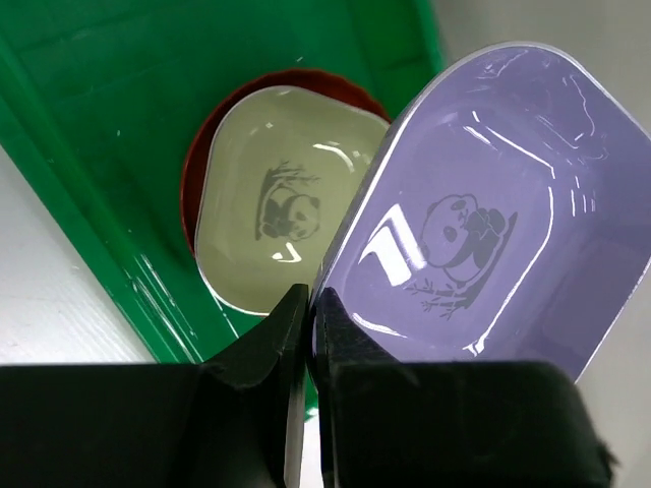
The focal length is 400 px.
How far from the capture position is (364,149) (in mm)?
274

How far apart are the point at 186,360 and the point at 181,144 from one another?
0.440 feet

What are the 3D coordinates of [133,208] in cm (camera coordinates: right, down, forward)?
(-12.1, -2.5, 24.6)

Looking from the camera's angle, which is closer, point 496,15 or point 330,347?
point 330,347

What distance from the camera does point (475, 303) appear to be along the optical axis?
185mm

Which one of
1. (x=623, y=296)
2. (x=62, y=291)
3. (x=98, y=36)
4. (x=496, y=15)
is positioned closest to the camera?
(x=623, y=296)

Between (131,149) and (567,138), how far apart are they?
9.11 inches

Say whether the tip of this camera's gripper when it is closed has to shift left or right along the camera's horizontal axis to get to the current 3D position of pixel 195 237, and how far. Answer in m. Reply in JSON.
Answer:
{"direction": "left", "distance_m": 0.069}

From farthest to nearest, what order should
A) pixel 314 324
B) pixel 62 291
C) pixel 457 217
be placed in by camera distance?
1. pixel 62 291
2. pixel 457 217
3. pixel 314 324

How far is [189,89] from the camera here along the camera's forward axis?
0.246m

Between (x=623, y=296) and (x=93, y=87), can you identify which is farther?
(x=93, y=87)

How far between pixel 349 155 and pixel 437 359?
150 millimetres

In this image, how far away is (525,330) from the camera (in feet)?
0.643

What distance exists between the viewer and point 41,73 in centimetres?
21.2

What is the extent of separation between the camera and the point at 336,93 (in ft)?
0.836

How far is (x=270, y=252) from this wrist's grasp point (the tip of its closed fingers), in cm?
12.8

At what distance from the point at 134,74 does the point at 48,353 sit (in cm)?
17.8

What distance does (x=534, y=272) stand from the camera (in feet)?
0.621

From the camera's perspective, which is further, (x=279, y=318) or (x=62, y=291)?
(x=62, y=291)

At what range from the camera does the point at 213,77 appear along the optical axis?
9.87 inches

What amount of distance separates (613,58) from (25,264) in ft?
1.851

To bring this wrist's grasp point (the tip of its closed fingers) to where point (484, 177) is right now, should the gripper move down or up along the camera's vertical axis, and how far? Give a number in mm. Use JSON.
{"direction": "up", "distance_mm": 47}

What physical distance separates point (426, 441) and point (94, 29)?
270 mm

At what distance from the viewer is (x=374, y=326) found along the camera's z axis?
0.177 meters

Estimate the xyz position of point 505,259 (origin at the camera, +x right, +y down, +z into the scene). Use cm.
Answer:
(8.1, 0.5, 18.2)

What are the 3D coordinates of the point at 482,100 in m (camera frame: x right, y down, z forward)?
(0.059, -0.057, 0.151)

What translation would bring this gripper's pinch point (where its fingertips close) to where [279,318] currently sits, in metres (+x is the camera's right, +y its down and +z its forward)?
(-0.007, 0.002, -0.044)
